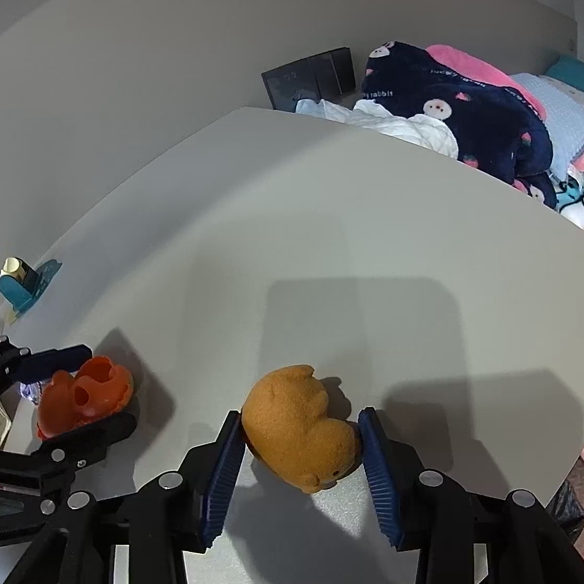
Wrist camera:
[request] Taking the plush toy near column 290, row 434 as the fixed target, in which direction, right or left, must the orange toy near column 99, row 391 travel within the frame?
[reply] right
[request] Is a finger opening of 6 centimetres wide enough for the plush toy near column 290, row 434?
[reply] yes
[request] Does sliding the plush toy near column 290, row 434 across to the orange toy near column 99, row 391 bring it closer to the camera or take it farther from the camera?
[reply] farther
